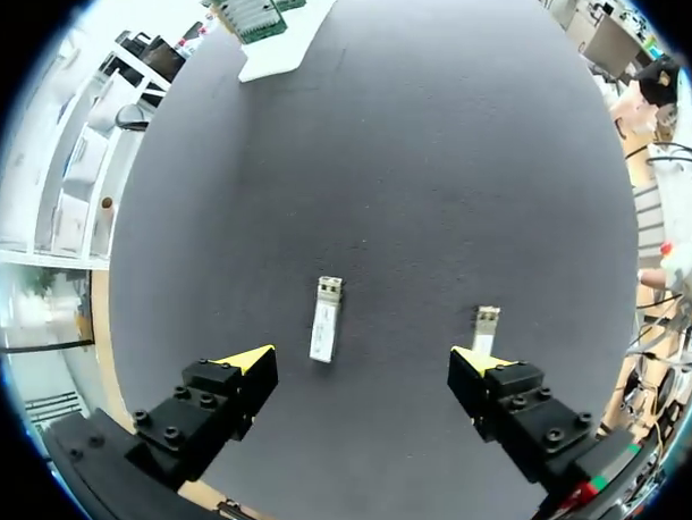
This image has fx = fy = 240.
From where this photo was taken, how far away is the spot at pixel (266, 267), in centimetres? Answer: 17.1 cm
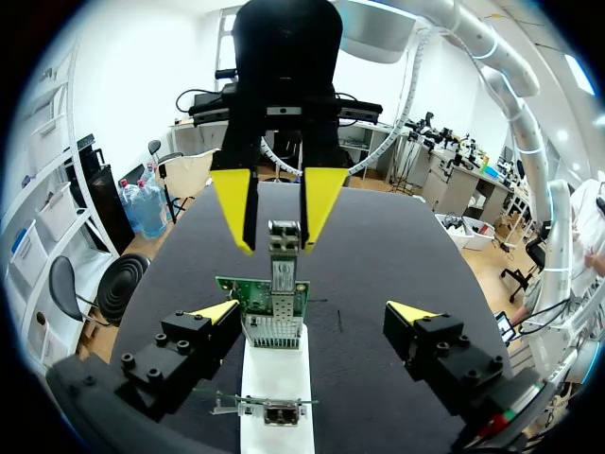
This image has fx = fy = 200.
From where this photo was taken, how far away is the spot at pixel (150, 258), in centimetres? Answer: 116.1 cm
